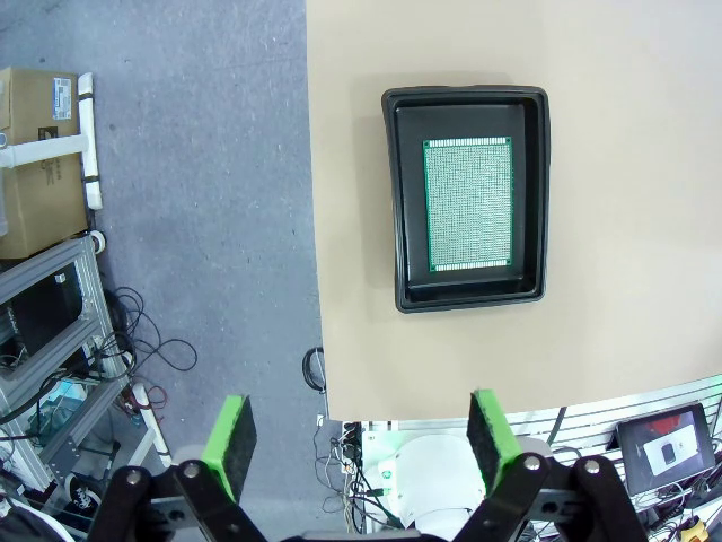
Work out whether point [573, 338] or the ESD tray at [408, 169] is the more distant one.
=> point [573, 338]
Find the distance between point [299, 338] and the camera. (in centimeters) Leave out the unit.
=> 140.6
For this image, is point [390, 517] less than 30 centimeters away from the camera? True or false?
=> false
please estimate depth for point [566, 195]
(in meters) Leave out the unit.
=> 0.348
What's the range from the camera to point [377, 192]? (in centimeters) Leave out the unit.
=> 35.3
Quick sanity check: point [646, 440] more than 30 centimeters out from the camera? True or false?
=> true
